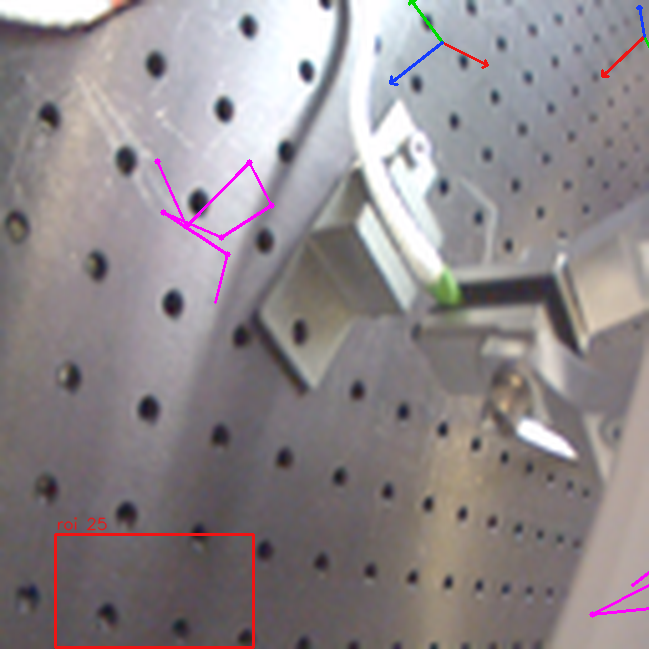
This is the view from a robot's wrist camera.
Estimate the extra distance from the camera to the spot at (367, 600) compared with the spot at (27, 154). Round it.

3 inches

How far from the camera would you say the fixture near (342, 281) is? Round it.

7 inches

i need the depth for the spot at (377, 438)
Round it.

8 inches

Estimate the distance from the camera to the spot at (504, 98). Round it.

10 inches

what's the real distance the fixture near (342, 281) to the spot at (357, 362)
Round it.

1 inch

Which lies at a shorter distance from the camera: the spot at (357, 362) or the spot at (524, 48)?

the spot at (357, 362)

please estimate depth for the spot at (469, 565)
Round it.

10 inches

